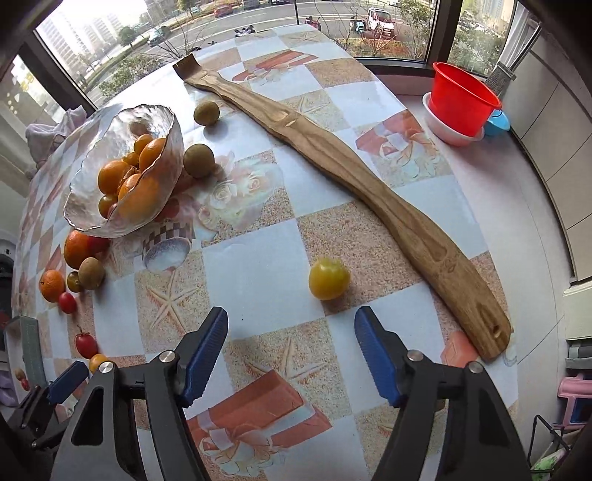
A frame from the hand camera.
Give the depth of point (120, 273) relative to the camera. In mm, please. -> 151 millimeters
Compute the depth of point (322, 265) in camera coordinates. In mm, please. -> 115 millimeters
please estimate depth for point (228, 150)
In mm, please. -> 169 millimeters
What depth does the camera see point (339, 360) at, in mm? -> 116 millimeters
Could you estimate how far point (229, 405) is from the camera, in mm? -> 114 millimeters
